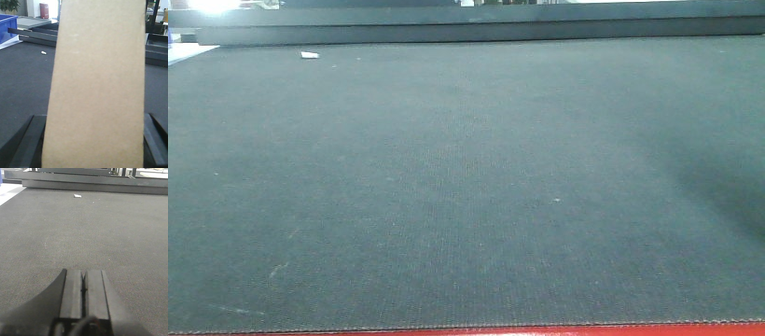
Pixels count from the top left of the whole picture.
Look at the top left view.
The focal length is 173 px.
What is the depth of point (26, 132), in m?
0.09
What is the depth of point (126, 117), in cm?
8.2
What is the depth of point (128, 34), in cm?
8.8
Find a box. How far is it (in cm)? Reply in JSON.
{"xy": [97, 88], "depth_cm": 8.5}
